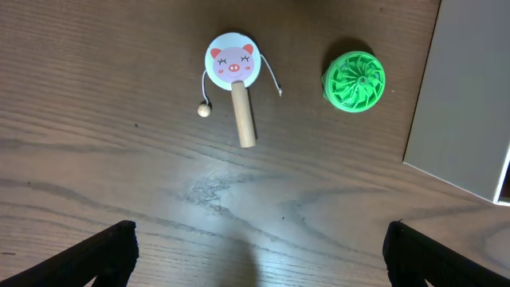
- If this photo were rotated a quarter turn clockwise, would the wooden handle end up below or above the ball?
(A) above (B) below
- A
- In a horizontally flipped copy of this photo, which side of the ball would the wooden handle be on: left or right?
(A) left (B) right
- B
